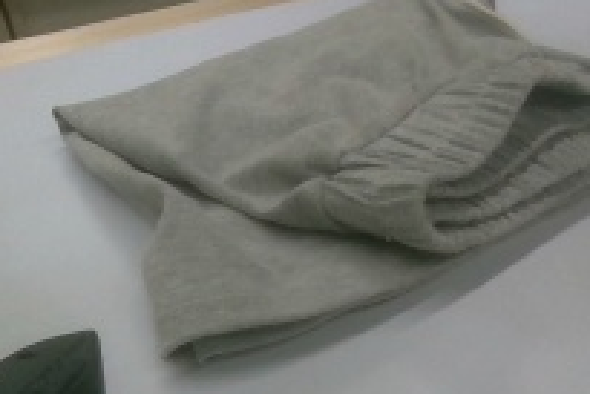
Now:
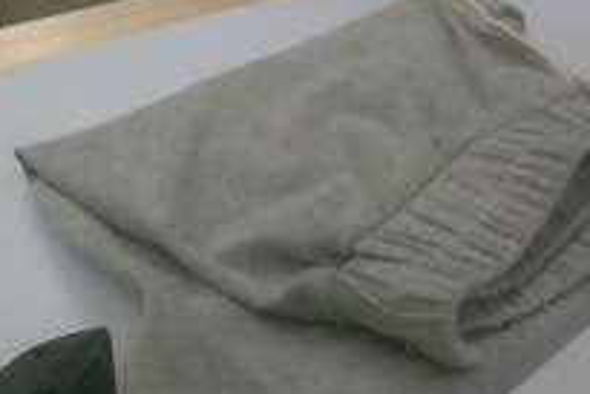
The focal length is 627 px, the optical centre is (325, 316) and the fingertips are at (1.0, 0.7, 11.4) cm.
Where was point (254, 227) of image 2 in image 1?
[257, 156]
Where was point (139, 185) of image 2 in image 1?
[159, 130]
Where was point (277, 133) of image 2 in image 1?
[279, 92]
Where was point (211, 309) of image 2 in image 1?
[221, 217]
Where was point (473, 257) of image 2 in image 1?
[440, 162]
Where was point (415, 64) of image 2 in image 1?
[399, 36]
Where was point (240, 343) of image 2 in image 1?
[245, 244]
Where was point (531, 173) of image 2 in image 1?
[491, 101]
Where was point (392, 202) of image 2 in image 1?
[375, 131]
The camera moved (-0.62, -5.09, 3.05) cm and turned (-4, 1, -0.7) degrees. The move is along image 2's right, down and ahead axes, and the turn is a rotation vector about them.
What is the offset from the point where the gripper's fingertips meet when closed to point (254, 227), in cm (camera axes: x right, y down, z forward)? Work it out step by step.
Same point in image 1: (257, 156)
Lens distortion: small
Corrected for the turn = (257, 156) rotated by (4, -1, 0.7) degrees = (247, 107)
Parallax in y = 107 - 227 = -120 px
Pixels from centre = 107 - 316 = -209 px
Depth = (focal length * move down - pixels from centre * move ahead) / parallax = (627 * (-5.09) - (-209) * 3.05) / (-120) = (-3191.43 - (-637.45)) / (-120) = -2553.98 / (-120) = 21.3 cm
Right of the camera = (x - centre x) * depth / focal length = (254 - 325) * 21.3 / 627 = -2.4 cm
Down from the camera = (y - centre y) * depth / focal length = (227 - 316) * 21.3 / 627 = -3.0 cm
Offset = (right, down, depth) - fingertips = (-2.4, -3.0, 21.3) - (1.0, 0.7, 11.4) = (-3.4, -3.7, 9.9) cm
Between the fingers? no
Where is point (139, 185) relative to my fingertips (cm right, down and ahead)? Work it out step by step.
Same point in image 1: (159, 130)
Lens distortion: small
Corrected for the turn = (159, 130) rotated by (4, -1, 0.7) degrees = (146, 78)
Parallax in y = 78 - 185 = -107 px
Pixels from centre = 78 - 316 = -238 px
Depth = (focal length * move down - pixels from centre * move ahead) / parallax = (627 * (-5.09) - (-238) * 3.05) / (-107) = (-3191.43 - (-725.9)) / (-107) = -2465.53 / (-107) = 23.0 cm
Right of the camera = (x - centre x) * depth / focal length = (139 - 325) * 23.0 / 627 = -6.8 cm
Down from the camera = (y - centre y) * depth / focal length = (185 - 316) * 23.0 / 627 = -4.8 cm
Offset = (right, down, depth) - fingertips = (-6.8, -4.8, 23.0) - (1.0, 0.7, 11.4) = (-7.8, -5.5, 11.6) cm
Between the fingers? no
